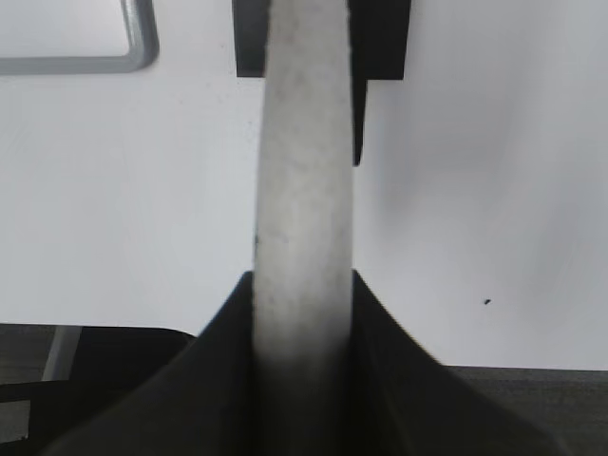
Operator: In this picture, how far from the camera is the point located at x=305, y=170 in centimeters? Digits only.
Robot: 9.0
Operator: I need to know which is nearer the camera, the point located at x=382, y=38 or the spot at pixel x=9, y=313.
Robot: point located at x=382, y=38
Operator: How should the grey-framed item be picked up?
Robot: By its edges
Operator: the spot at pixel x=500, y=127 vs the spot at pixel x=184, y=279, which is further away
Robot: spot at pixel x=184, y=279
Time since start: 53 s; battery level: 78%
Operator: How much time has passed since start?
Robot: 53 s
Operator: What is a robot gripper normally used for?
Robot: Grasping
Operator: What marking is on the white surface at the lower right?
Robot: A small dark speck
